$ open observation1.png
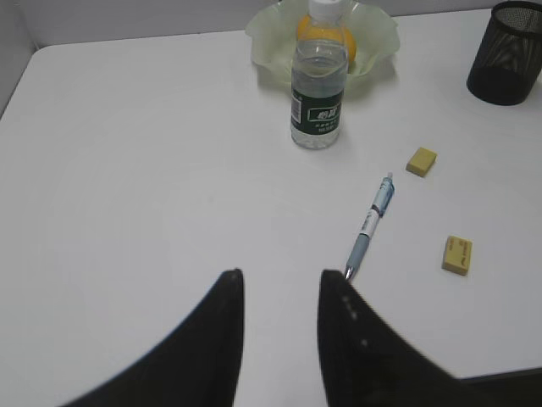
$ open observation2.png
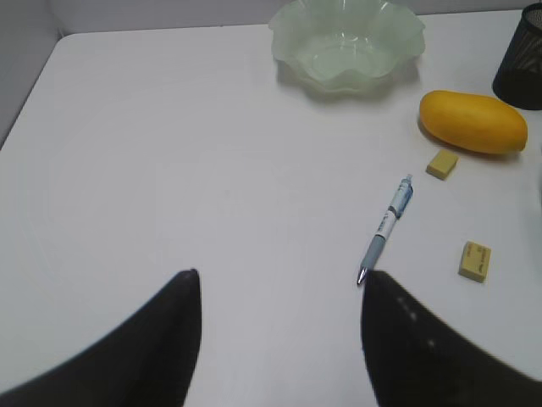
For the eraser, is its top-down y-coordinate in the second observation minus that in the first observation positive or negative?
positive
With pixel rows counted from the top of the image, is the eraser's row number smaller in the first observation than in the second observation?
yes
